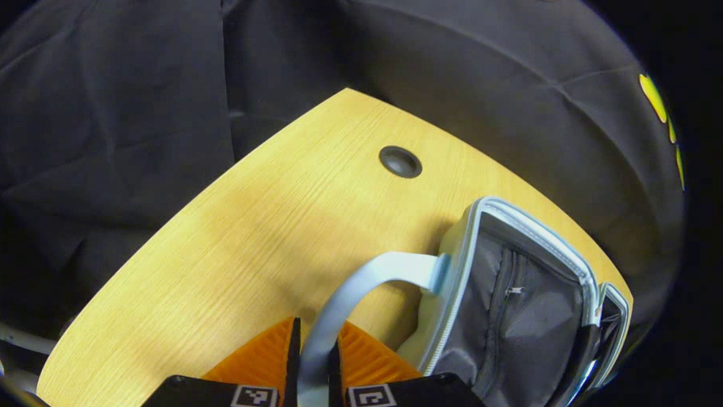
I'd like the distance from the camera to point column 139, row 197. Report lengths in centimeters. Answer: 42.8 cm
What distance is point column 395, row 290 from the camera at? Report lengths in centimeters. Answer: 19.5 cm
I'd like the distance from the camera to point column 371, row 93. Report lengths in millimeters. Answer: 395 mm
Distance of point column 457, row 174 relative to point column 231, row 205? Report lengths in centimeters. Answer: 27.8 cm
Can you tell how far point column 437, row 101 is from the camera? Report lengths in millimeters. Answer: 360 mm
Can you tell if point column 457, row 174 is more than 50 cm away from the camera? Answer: No
